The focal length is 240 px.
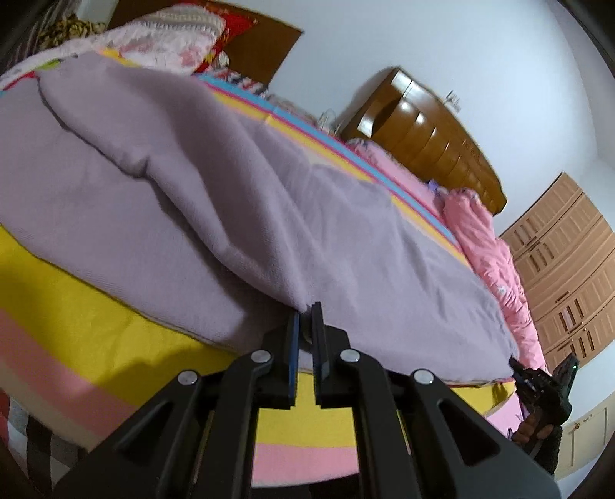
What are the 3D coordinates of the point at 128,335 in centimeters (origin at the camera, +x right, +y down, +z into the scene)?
(-8.0, 3.7, 8.0)

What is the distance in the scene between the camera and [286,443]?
0.089m

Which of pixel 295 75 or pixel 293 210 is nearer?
pixel 293 210

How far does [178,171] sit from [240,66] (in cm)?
148.6

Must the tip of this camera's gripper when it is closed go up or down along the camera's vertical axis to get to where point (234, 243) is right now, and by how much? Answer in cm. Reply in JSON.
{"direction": "up", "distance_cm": 4.0}

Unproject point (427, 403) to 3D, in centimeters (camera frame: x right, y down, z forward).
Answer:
(3.6, 4.4, 5.3)

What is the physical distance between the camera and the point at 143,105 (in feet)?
0.459

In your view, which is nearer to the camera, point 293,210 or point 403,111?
point 293,210

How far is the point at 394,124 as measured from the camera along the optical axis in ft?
4.184

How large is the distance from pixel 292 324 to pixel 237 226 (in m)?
0.065

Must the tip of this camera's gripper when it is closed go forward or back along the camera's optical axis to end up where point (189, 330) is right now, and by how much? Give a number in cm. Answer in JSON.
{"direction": "back", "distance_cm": 2.7}

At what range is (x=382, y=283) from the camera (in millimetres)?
200

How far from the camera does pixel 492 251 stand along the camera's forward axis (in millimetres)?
947

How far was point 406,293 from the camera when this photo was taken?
0.704 feet

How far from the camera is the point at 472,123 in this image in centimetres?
131.9

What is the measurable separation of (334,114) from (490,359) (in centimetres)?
159.2

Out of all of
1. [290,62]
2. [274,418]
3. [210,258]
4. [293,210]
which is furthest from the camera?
[290,62]

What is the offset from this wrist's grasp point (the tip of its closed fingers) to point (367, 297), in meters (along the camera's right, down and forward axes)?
(0.048, -0.001, 0.048)

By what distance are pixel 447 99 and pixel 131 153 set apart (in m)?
1.917

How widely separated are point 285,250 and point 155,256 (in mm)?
72

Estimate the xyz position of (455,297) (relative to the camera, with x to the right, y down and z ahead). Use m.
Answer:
(0.211, 0.061, 0.283)

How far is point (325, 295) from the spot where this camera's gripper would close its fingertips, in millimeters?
27

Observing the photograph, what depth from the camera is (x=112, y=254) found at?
92 mm

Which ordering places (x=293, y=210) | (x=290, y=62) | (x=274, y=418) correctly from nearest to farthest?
(x=274, y=418) → (x=293, y=210) → (x=290, y=62)

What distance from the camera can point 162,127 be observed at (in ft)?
0.473

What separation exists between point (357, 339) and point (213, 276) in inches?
3.80

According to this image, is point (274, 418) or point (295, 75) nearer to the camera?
point (274, 418)
